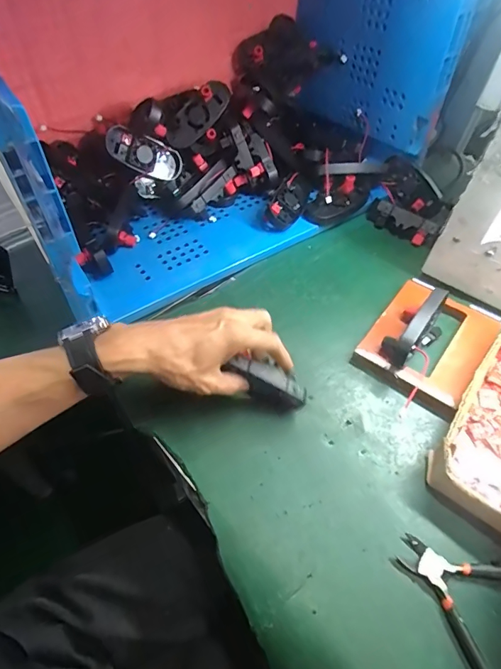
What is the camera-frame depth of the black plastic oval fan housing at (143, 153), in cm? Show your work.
Edges: (105, 138), (181, 171)
Real size parallel to the image plane ≈ 12.7 cm
Apparent size = sqrt((181 - 105)^2 + (171 - 138)^2) = 83 px
Focal length ≈ 420 px
Depth = focal length * real size / apparent size = 420 * 12.7 / 83 = 64.3 cm
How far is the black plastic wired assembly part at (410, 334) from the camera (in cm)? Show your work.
Edges: (440, 288), (388, 361)
Real size parallel to the image plane ≈ 10.3 cm
Apparent size = sqrt((440 - 388)^2 + (361 - 288)^2) = 90 px
Depth = focal length * real size / apparent size = 420 * 10.3 / 90 = 48.1 cm
